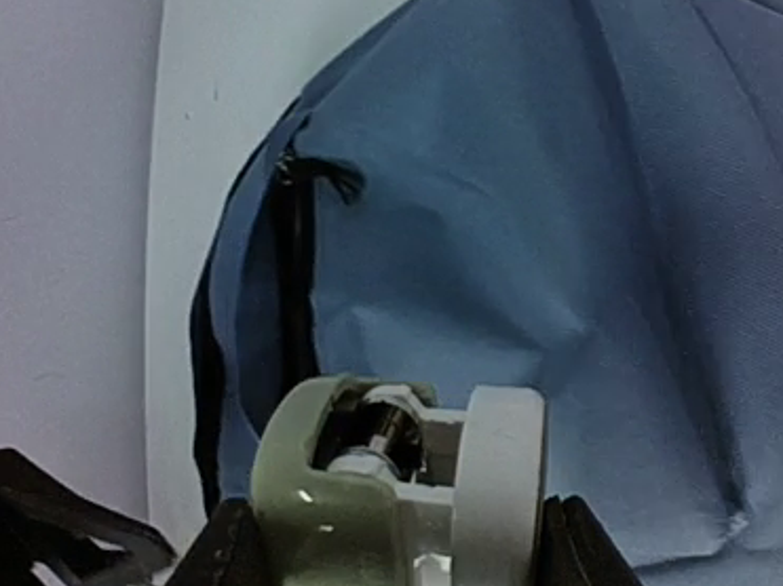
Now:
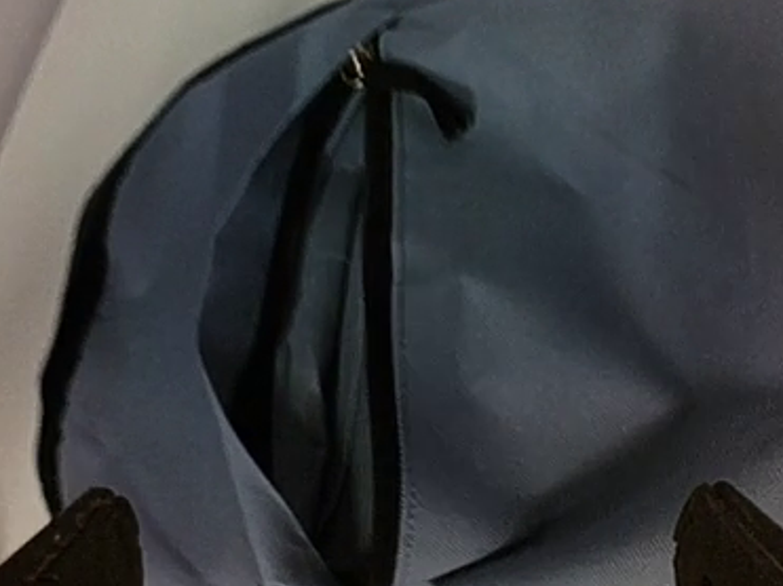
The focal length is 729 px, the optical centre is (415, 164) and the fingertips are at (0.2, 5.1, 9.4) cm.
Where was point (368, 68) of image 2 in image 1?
[292, 167]
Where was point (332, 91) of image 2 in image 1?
[276, 192]
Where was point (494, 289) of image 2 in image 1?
[378, 308]
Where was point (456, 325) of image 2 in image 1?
[358, 344]
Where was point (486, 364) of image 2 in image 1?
[385, 364]
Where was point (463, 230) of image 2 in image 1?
[357, 271]
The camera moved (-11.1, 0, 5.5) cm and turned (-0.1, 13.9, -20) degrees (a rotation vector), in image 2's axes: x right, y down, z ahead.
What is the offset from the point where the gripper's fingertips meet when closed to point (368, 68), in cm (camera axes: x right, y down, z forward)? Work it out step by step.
Same point in image 1: (292, 167)
Lens distortion: small
Corrected for the turn = (292, 167) rotated by (0.1, -13.9, 20) degrees = (110, 88)
Shift in x = 110 - 368 = -258 px
Pixels from centre = 110 - 415 = -305 px
Depth = (focal length × move right - pixels from centre × move ahead) / shift = (729 × (-11.1) - (-305) × 5.5) / (-258) = (-8091.9 - (-1677.5)) / (-258) = -6414.4 / (-258) = 24.9 cm
Right of the camera = (x - centre x) × depth / focal length = (368 - 415) × 24.9 / 729 = -1.6 cm
Down from the camera = (y - centre y) × depth / focal length = (68 - 164) × 24.9 / 729 = -3.3 cm
From the fingertips = (right, down, depth) - fingertips = (-1.6, -3.3, 24.9) - (0.2, 5.1, 9.4) = (-1.8, -8.4, 15.5) cm
Would closing now pinch that exact spot? no
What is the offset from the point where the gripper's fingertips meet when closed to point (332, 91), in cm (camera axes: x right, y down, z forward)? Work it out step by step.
Same point in image 1: (276, 192)
Lens distortion: small
Corrected for the turn = (276, 192) rotated by (0.1, -13.9, 20) degrees = (82, 107)
Shift in x = 82 - 332 = -250 px
Pixels from centre = 82 - 415 = -333 px
Depth = (focal length × move right - pixels from centre × move ahead) / shift = (729 × (-11.1) - (-333) × 5.5) / (-250) = (-8091.9 - (-1831.5)) / (-250) = -6260.4 / (-250) = 25.0 cm
Right of the camera = (x - centre x) × depth / focal length = (332 - 415) × 25.0 / 729 = -2.8 cm
Down from the camera = (y - centre y) × depth / focal length = (91 - 164) × 25.0 / 729 = -2.5 cm
From the fingertips = (right, down, depth) - fingertips = (-2.8, -2.5, 25.0) - (0.2, 5.1, 9.4) = (-3.0, -7.6, 15.6) cm
Would closing now pinch that exact spot? no
